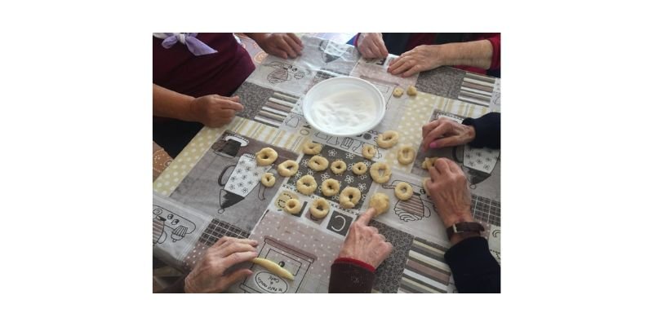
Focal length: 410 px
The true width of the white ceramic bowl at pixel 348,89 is 21.5 cm.
